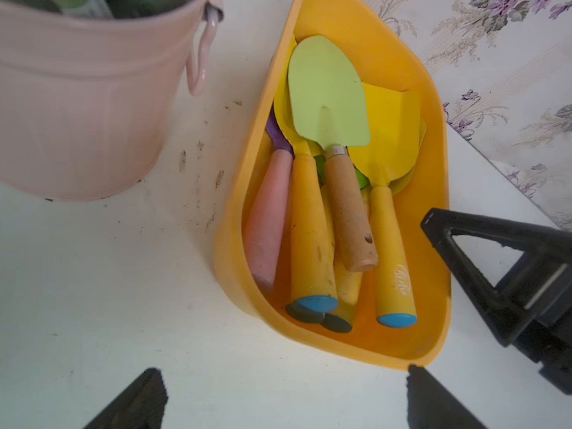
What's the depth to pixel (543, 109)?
It's roughly 41.5 centimetres from the lens.
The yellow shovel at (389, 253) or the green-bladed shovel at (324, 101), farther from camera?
The green-bladed shovel lies farther out.
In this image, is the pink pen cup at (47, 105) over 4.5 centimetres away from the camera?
yes
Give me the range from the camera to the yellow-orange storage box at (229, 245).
That's 12.1 centimetres.
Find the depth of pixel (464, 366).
It's about 28.5 centimetres away.
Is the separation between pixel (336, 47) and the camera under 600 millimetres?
yes
